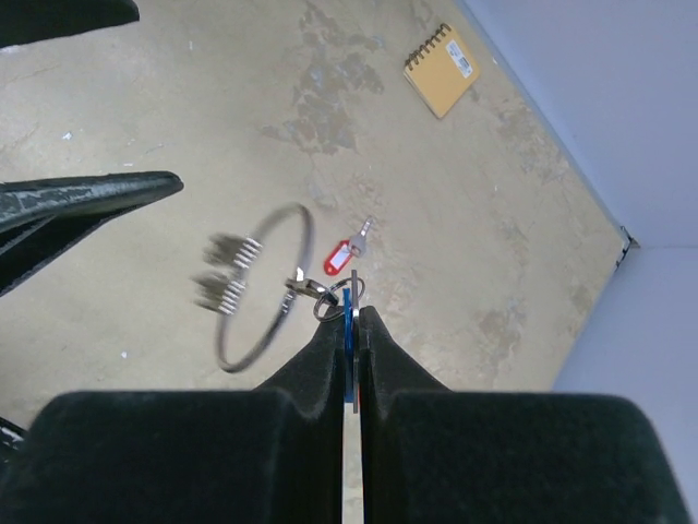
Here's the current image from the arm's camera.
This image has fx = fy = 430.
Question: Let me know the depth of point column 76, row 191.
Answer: 11.6 cm.

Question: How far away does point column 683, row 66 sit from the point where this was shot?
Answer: 51.6 cm.

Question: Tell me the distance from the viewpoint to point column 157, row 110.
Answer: 42.6 cm.

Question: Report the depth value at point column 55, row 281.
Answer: 39.0 cm.

